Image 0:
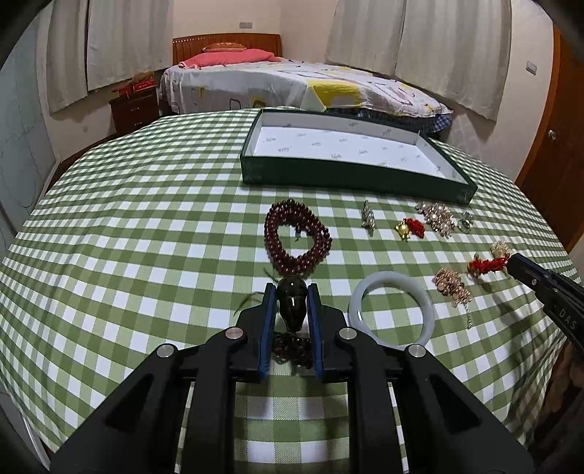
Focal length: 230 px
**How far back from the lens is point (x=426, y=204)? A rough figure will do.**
Measured from the camera, point (x=426, y=204) is 24 cm away.

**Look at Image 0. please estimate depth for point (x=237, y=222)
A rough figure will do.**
Point (x=237, y=222) sits 20 cm from the camera.

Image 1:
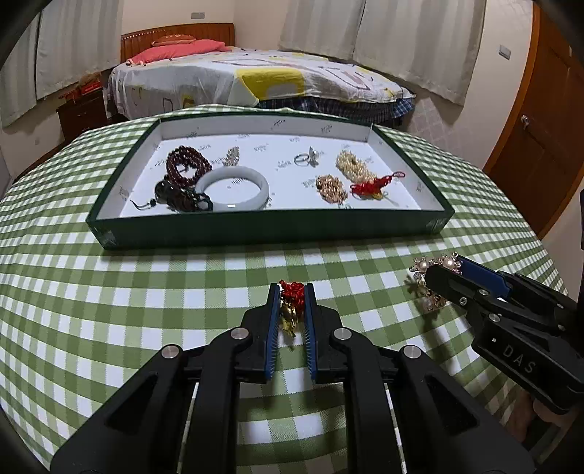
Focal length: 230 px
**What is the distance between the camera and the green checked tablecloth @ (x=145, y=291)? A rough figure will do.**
Relative to the camera, the green checked tablecloth @ (x=145, y=291) sits at a depth of 13 cm.

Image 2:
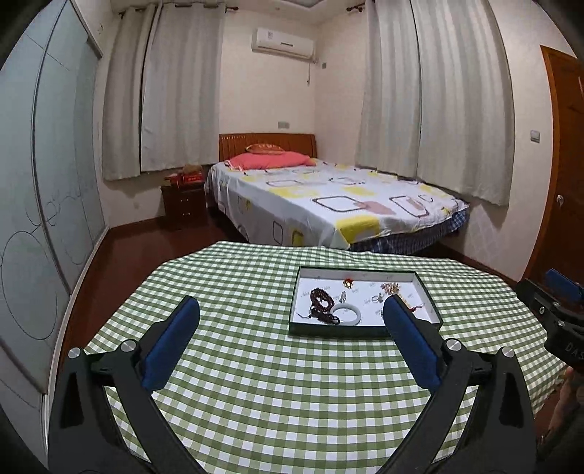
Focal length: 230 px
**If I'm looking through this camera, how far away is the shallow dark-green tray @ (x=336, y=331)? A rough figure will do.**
The shallow dark-green tray @ (x=336, y=331) appears at a camera distance of 40 cm.

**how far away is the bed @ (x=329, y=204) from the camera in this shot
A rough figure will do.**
The range from the camera to the bed @ (x=329, y=204) is 101 cm.

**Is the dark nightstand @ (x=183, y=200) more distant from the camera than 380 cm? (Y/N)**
N.

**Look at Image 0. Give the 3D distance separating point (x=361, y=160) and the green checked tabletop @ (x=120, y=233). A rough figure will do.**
The green checked tabletop @ (x=120, y=233) lies at a distance from point (x=361, y=160) of about 33 cm.

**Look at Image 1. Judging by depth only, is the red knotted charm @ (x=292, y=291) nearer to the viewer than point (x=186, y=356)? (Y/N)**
N.

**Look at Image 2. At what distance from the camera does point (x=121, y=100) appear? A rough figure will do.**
Point (x=121, y=100) appears at a camera distance of 152 cm.

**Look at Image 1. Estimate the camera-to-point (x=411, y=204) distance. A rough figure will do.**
Measured from the camera, point (x=411, y=204) is 24 cm away.

